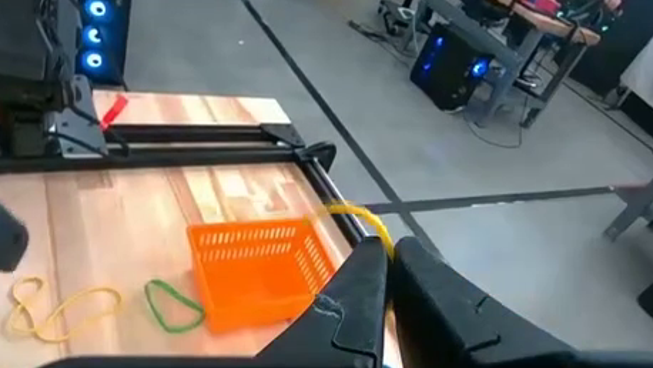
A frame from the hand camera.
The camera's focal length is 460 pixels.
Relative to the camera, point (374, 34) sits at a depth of 4.02m.
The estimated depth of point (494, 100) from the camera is 3.23m.
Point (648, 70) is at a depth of 4.46m.
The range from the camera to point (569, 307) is 2.10m.
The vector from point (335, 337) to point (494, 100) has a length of 3.44m.
